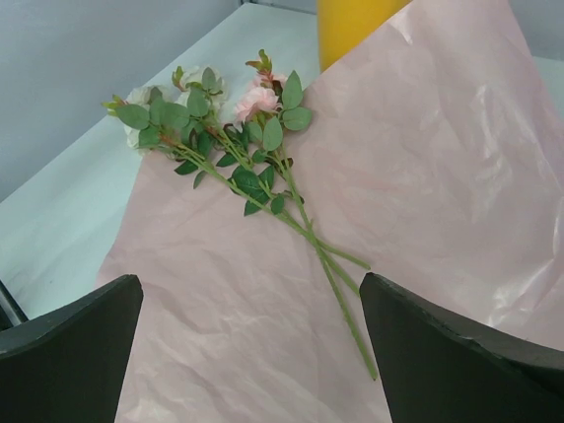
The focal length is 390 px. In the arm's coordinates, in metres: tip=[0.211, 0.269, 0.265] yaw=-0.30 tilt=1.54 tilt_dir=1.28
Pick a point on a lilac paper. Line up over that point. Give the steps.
Lilac paper: pixel (429, 153)
Spot straight below the gripper: (326, 421)
Offset right in the image ~ 0.148 m
Offset up in the image ~ 0.252 m
Image right, in the arm's axes = (cos(yaw), sin(yaw)) = (cos(-0.30), sin(-0.30)) = (0.955, -0.296)
Image up, in the arm's axes = (-sin(yaw), cos(yaw)) = (0.296, 0.955)
Move = offset right * image right + offset up * image up = 0.148 * (0.955, -0.296) + 0.252 * (0.296, 0.955) = (0.216, 0.197) m
New position = tip + move = (0.211, 0.269) + (0.216, 0.197) = (0.427, 0.466) m
Length of the move = sqrt(0.216**2 + 0.197**2) = 0.292 m
Lined up to begin with (within 0.02 m)? 0.292 >= 0.02, so no
